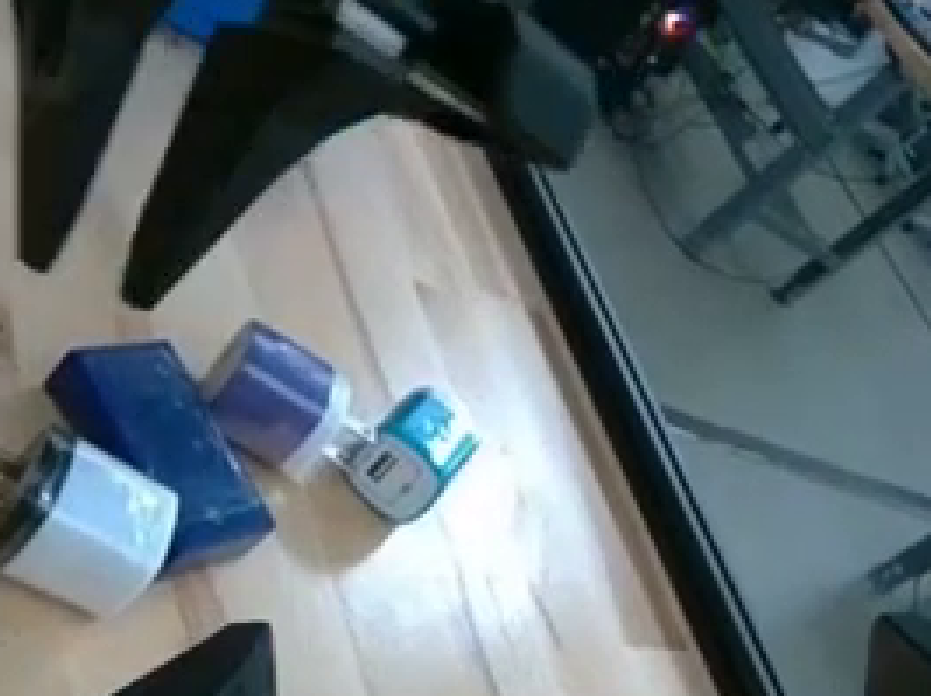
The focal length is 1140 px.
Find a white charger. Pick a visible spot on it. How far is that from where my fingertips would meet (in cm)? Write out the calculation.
Where the fingertips would meet: pixel (605, 681), depth ~ 10.9 cm
White charger: pixel (75, 533), depth ~ 24.3 cm
Ahead = object depth - fingertip depth = 24.3 - 10.9 = 13.4 cm
Right of the fingertips ~ -10.0 cm
Down from the fingertips ~ -0.9 cm
Distance = sqrt(ahead**2 + right**2 + down**2) = sqrt(13.4**2 + (-10.0)**2 + (-0.9)**2) = 16.7 cm
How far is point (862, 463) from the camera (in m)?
3.469
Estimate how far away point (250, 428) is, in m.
0.326
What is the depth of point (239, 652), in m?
0.098
